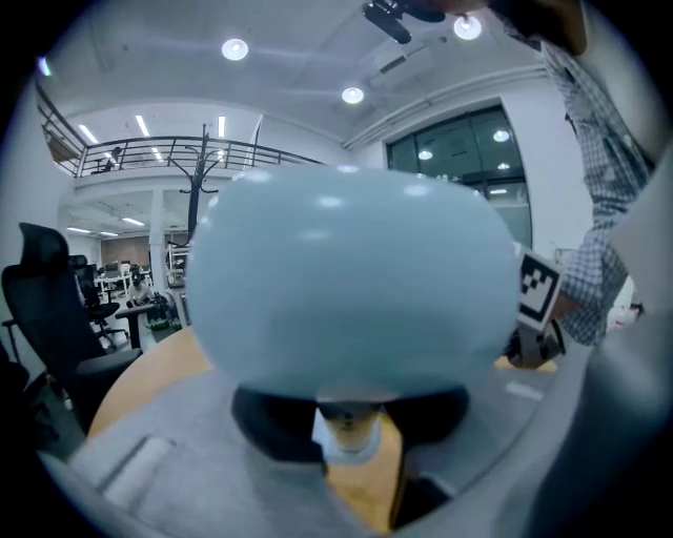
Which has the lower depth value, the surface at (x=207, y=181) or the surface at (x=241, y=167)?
The surface at (x=207, y=181).
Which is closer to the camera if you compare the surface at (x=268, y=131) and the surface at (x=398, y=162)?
The surface at (x=268, y=131).
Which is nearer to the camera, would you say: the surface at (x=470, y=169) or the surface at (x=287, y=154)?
The surface at (x=470, y=169).
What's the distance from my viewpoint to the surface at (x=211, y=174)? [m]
Approx. 2.24 meters.
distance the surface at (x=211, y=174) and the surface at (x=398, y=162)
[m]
Approx. 4.50 meters.
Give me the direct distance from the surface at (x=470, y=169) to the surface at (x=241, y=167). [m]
Approx. 5.03 meters.
